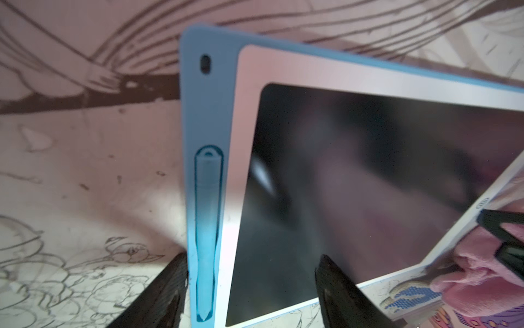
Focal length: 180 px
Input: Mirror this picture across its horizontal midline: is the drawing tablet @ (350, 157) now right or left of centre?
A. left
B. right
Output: B
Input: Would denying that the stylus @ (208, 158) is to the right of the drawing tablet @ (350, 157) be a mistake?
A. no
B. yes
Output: A
